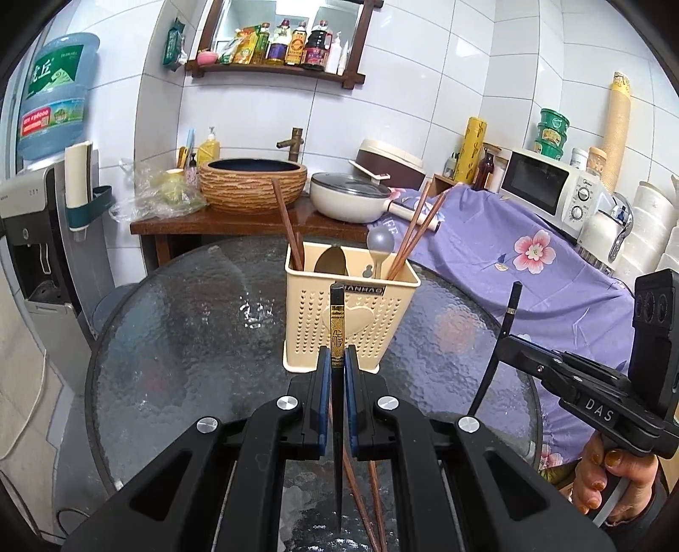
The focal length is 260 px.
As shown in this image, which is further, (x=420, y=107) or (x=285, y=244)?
(x=420, y=107)

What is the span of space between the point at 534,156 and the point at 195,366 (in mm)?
1218

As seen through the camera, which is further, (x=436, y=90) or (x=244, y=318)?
(x=436, y=90)

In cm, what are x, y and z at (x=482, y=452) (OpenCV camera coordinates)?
(3.7, 4.4, 5.0)

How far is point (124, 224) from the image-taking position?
64.4 centimetres

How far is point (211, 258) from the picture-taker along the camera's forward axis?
0.533m

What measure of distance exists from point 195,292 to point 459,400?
1.555 feet

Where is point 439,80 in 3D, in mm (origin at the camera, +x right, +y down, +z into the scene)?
(501, -1031, 929)

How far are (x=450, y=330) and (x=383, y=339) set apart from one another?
8.75 inches

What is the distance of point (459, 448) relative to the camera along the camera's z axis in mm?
56

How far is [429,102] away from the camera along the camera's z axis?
3.283ft

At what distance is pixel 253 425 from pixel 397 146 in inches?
51.61

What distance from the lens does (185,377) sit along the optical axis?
28.1cm

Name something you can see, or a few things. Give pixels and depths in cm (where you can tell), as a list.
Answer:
- cream perforated utensil holder [348, 314]
- grey ladle [381, 242]: 31.1 cm
- dark spoon [331, 261]: 31.0 cm
- round glass table [191, 323]
- purple flowered cloth [531, 263]: 68.2 cm
- microwave [548, 187]: 68.6 cm

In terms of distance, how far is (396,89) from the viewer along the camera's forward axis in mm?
943

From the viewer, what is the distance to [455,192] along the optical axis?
104.4cm

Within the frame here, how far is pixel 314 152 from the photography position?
1.060 meters

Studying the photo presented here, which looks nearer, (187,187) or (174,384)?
(174,384)
